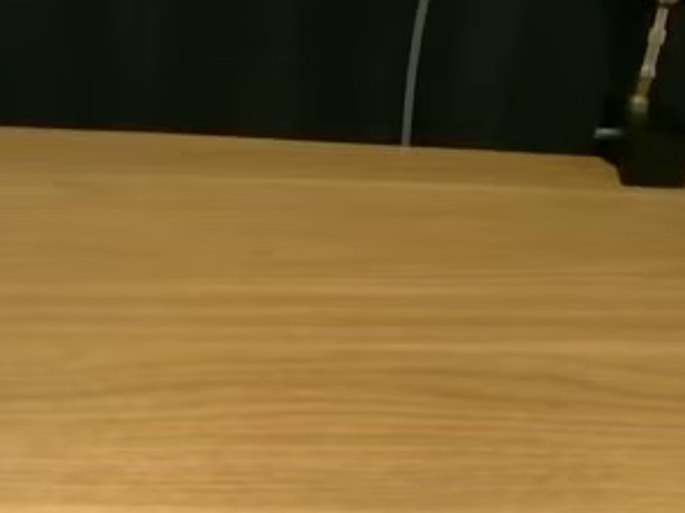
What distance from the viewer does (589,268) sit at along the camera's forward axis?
49.0 centimetres

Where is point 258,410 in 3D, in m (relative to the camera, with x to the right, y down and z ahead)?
(-0.034, 0.062, 0.360)

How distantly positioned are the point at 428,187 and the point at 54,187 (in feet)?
0.734

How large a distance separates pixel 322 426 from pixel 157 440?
0.064 meters

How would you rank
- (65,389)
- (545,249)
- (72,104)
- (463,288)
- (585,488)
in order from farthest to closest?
(72,104) > (545,249) > (463,288) > (65,389) > (585,488)

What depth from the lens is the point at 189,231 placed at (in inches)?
19.23

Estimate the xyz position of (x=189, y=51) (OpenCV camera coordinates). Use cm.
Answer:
(-11.1, -14.8, 67.3)

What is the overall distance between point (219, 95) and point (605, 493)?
0.456 meters

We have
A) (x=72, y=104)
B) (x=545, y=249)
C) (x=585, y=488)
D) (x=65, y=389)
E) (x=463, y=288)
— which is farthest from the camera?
(x=72, y=104)

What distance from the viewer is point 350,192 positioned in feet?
1.806

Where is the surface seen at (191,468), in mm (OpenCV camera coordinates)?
(-55, 78, 326)

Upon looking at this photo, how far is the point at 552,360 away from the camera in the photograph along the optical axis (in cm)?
40.9

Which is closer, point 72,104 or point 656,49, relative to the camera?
point 656,49

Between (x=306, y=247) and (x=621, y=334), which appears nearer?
(x=621, y=334)

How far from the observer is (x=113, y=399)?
0.359 m

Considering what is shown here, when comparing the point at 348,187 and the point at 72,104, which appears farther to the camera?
the point at 72,104

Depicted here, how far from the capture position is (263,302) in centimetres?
43.2

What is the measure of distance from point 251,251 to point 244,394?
0.402ft

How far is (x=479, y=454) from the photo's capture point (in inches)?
13.60

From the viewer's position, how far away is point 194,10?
2.166 ft

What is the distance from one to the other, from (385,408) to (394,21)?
38.2cm

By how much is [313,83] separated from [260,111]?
0.045 metres

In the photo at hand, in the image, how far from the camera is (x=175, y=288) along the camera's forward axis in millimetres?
437
